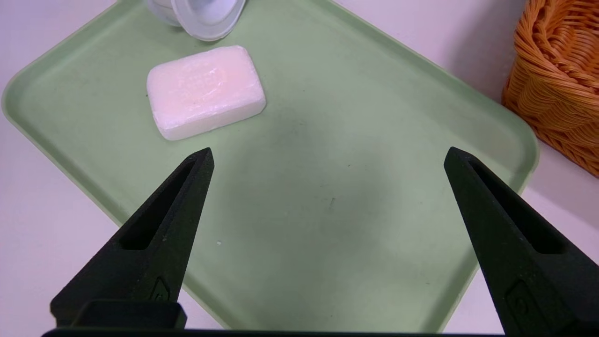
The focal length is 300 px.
The true width of the soap bar is 84 millimeters.
The orange basket and the soap bar differ in depth, and the closer of them is the orange basket.
The green tray has a depth from the camera of 223 millimeters.
